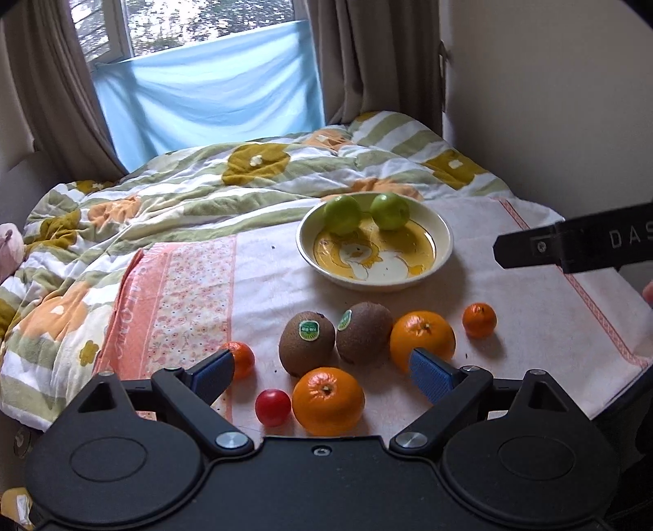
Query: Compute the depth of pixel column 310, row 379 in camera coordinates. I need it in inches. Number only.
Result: 9.3
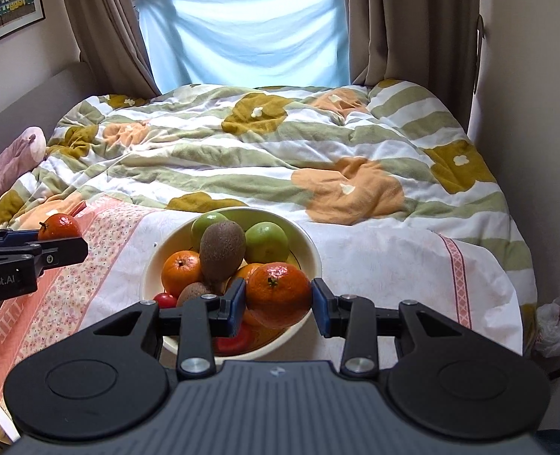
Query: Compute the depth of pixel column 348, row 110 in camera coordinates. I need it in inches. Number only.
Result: 38.2
